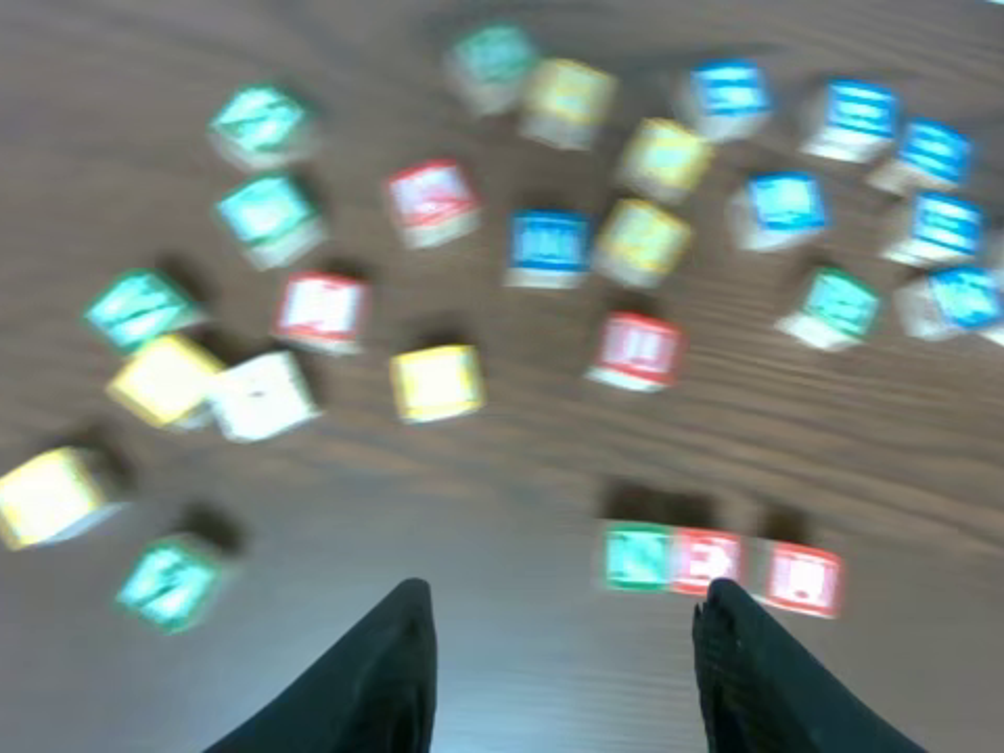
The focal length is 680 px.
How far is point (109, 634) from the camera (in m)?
0.30
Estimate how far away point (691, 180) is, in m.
0.38
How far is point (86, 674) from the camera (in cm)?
30.0
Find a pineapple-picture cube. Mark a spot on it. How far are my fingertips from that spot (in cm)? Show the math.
Where the fingertips would meet: pixel (554, 617), depth: about 9.5 cm
Pineapple-picture cube: pixel (643, 239), depth: about 34.1 cm
Forward = object depth - fingertip depth = 34.1 - 9.5 = 24.6 cm
Right of the fingertips: about 4.2 cm
Down from the fingertips: about -10.3 cm
Total distance = sqrt(forward^2 + right^2 + down^2) = sqrt(24.6^2 + 4.2^2 + (-10.3)^2) = 27.0 cm
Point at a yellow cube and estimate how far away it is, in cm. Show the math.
Pixel: (160, 385)
Edges: (140, 415), (192, 344)
Size in pixels = sqrt((192 - 140)^2 + (415 - 344)^2) = 88 px
Actual size: about 3.7 cm
Distance = focal length * actual size / size in pixels = 680 * 3.7 / 88 = 28.6 cm
